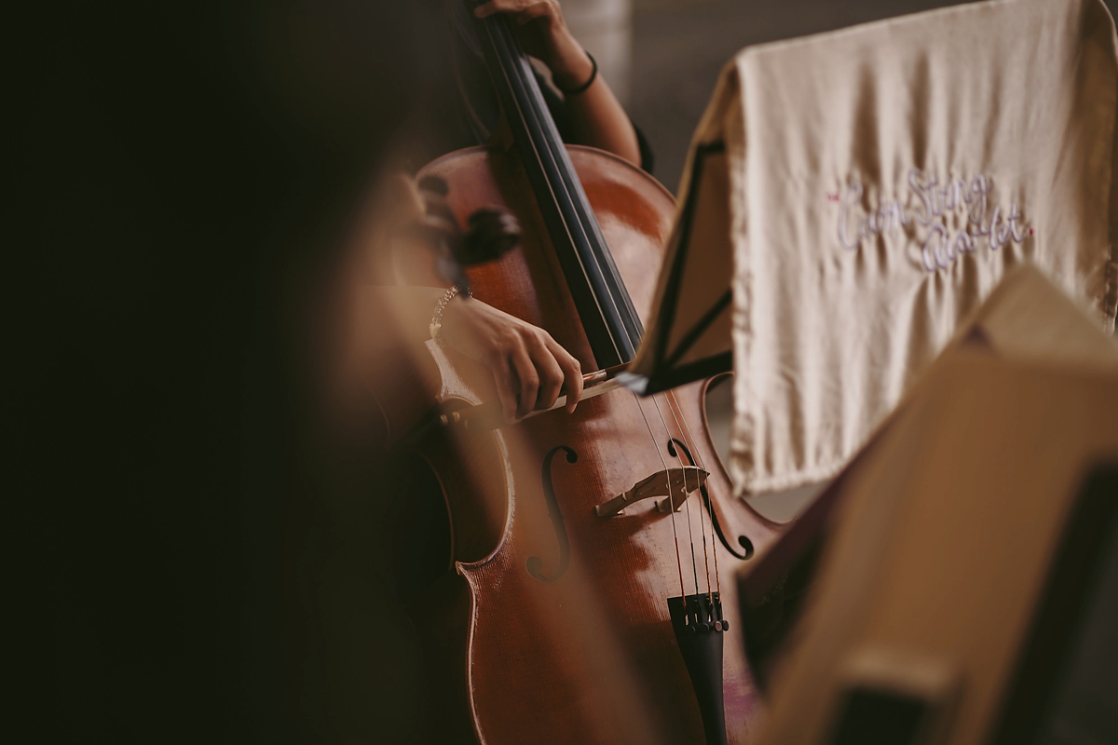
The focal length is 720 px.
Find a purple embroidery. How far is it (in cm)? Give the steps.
Location: (933, 218)
Edges: (838, 213), (1033, 231)
Apparent size = sqrt((1033 - 838)**2 + (231 - 213)**2) = 196 px
Actual size ~ 14.6 cm
Depth = focal length * actual size / apparent size = 720 * 14.6 / 196 = 53.6 cm
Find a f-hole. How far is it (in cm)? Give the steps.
Location: (554, 519)
Edges: (549, 581), (560, 444)
Apparent size = sqrt((560 - 549)**2 + (581 - 444)**2) = 137 px
Actual size ~ 14.2 cm
Depth = focal length * actual size / apparent size = 720 * 14.2 / 137 = 74.6 cm
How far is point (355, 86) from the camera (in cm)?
58.5
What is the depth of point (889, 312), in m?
0.527
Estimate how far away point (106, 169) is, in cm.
51.3
